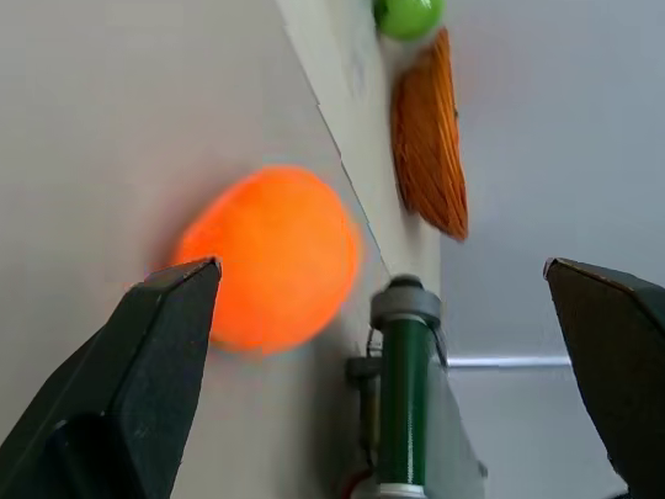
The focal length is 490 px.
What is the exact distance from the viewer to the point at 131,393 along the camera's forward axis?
0.206 feet

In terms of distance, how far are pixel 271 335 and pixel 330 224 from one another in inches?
1.79

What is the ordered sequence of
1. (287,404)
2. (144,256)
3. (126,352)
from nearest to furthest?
(126,352) → (144,256) → (287,404)

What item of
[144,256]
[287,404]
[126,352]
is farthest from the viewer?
[287,404]

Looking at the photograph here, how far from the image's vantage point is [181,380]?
0.265ft

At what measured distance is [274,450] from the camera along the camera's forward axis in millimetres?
209

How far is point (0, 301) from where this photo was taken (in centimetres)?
9.5

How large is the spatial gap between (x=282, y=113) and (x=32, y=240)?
0.500 ft

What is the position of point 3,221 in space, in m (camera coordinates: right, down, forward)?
(-0.066, -0.006, 0.097)

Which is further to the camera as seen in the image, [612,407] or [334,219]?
[334,219]

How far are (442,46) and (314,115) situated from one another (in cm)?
26.7

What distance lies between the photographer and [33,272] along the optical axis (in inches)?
4.05

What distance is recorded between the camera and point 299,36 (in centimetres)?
26.4

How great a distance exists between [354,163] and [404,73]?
0.22 meters

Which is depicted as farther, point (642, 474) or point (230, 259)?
point (230, 259)

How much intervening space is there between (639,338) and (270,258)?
0.10m

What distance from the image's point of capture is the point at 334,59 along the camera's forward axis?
0.32 meters

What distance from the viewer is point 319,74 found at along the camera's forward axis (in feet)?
0.96

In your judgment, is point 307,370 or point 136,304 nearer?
point 136,304

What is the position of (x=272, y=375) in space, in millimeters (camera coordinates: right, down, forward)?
(-26, 55, 215)

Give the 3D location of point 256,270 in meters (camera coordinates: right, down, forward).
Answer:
(-0.023, 0.006, 0.149)

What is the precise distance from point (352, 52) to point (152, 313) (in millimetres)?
339

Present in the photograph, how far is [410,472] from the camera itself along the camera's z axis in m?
0.21
